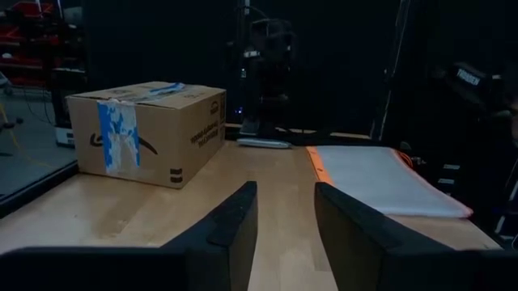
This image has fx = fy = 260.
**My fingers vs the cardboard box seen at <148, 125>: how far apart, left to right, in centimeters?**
Around 20.0 centimeters to the left.

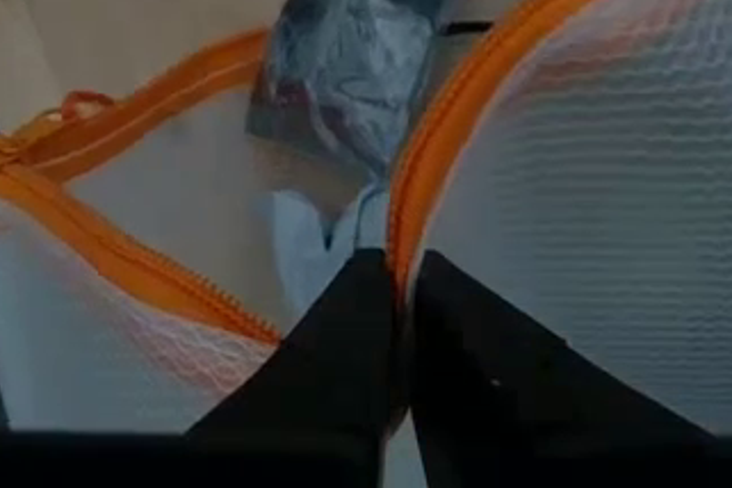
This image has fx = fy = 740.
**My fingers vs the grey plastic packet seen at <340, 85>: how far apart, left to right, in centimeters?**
Around 0.5 centimeters to the left.

